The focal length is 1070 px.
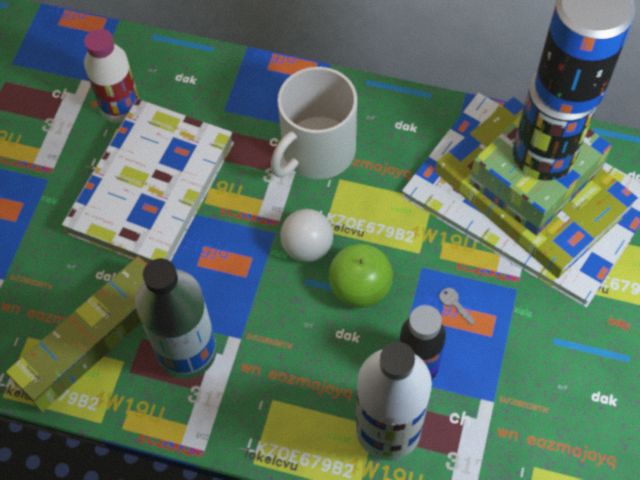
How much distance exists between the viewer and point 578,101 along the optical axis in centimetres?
97.1

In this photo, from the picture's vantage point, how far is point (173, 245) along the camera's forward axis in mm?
1166

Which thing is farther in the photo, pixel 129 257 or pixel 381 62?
pixel 381 62

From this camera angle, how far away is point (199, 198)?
47.04 inches

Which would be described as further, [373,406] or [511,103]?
[511,103]

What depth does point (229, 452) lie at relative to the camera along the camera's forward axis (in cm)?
107.2

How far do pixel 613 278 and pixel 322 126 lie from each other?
0.37m

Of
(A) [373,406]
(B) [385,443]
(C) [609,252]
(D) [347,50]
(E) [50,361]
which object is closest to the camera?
(A) [373,406]

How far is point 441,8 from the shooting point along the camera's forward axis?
1.56 metres

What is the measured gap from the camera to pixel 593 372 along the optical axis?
1103 mm

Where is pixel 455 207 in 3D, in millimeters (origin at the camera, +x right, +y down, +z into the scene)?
(150, -36, 1178)

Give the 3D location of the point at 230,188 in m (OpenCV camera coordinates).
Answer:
(-0.102, -0.058, 1.211)

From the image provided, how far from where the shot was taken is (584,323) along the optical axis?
1128 mm

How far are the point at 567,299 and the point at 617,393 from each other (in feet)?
0.37

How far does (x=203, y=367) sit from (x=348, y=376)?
0.492 feet

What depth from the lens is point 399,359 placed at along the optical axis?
0.90 m

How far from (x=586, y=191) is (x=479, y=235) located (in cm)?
12.5
